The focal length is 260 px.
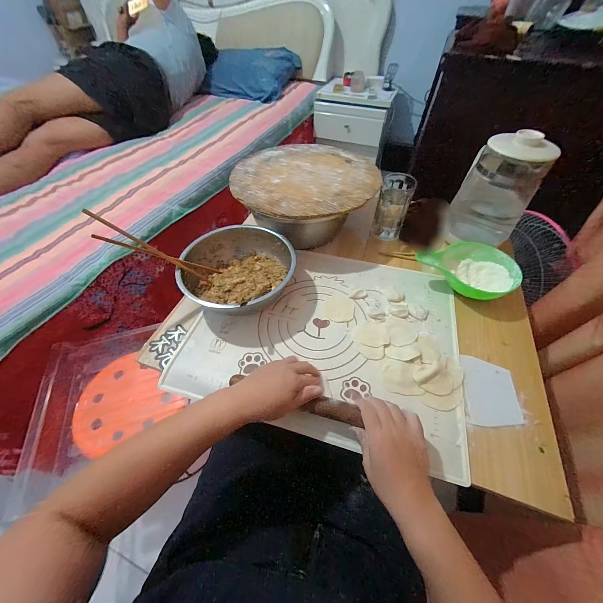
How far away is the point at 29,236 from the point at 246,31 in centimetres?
192.3

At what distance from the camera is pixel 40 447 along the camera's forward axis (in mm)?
545

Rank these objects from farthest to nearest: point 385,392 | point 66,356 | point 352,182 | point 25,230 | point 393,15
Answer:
1. point 393,15
2. point 25,230
3. point 66,356
4. point 352,182
5. point 385,392

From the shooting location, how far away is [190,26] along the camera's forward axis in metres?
1.367

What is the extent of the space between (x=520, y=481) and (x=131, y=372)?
82.6 cm

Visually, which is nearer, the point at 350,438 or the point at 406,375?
the point at 350,438

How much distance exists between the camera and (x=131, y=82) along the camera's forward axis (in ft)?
3.713

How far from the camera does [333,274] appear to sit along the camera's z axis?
596 mm

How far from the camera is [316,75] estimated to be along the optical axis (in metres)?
1.661

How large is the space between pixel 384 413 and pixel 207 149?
1.243 m

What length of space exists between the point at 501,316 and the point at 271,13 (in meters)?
2.241

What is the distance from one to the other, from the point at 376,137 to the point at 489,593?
6.063 ft

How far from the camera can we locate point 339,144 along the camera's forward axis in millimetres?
1671

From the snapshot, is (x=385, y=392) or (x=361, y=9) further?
(x=361, y=9)

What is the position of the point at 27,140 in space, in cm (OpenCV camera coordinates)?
(-101.4, -59.6, 94.7)

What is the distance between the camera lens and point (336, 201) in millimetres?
546

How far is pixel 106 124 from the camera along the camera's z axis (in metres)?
1.123

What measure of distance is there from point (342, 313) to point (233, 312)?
8.85 inches

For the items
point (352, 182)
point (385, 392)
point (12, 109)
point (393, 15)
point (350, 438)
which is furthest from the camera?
point (393, 15)

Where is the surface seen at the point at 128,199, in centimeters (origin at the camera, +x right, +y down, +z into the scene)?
(-59.3, -35.0, 87.7)

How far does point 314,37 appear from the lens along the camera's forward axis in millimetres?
1641

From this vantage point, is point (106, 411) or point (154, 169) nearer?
point (106, 411)

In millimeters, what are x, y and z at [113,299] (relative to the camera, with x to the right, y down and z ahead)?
(-555, -6, 755)
